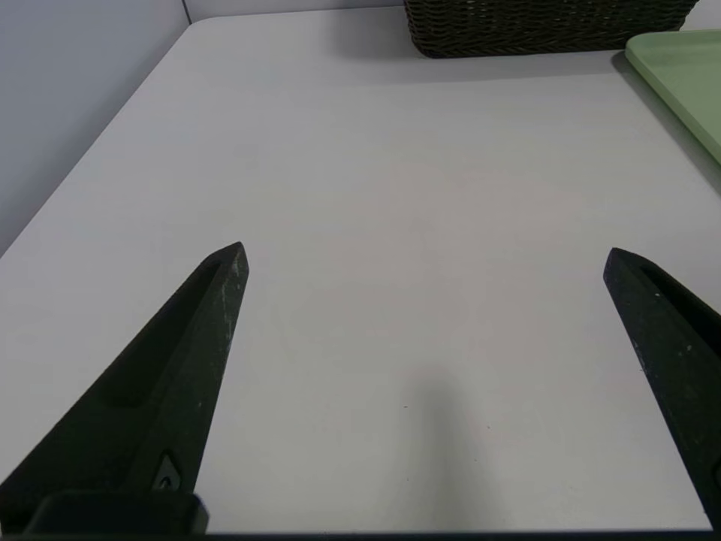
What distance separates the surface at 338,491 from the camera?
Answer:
173 mm
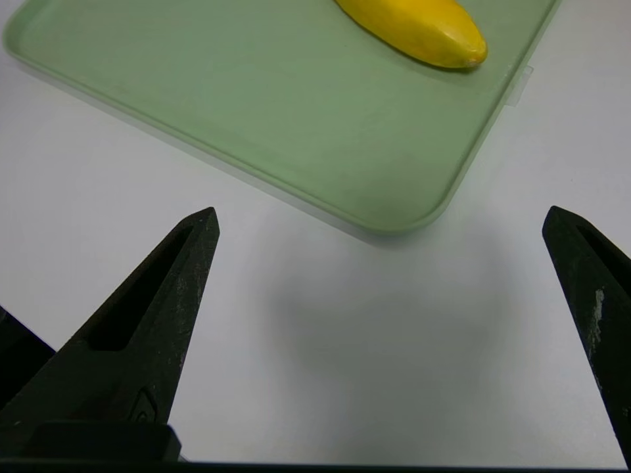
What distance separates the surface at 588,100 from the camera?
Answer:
229 mm
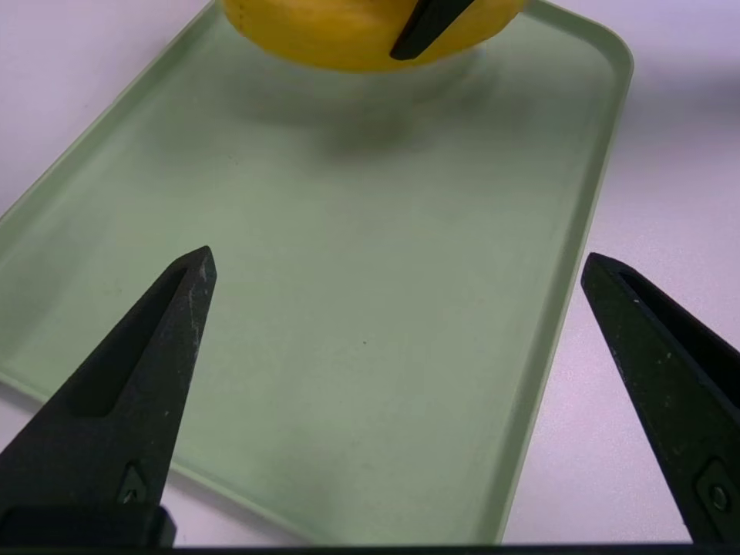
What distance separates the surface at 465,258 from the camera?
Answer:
274 mm
